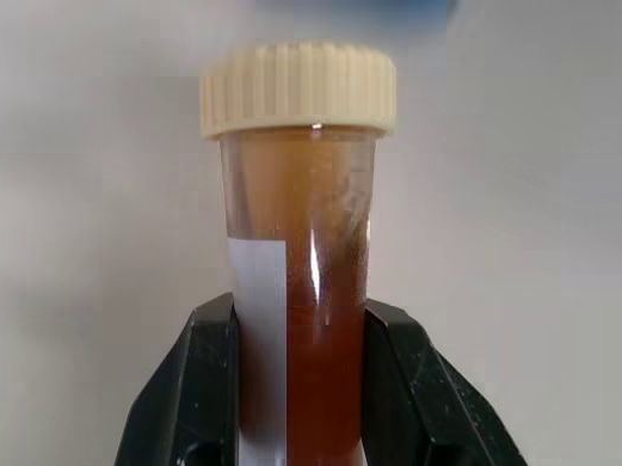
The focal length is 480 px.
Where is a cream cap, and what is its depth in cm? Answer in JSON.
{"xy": [301, 83], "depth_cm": 6.6}
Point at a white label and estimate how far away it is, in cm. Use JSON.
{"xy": [259, 265], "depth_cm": 7.6}
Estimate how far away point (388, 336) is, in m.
0.075
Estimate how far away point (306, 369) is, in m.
0.077
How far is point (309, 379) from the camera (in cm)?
7.8
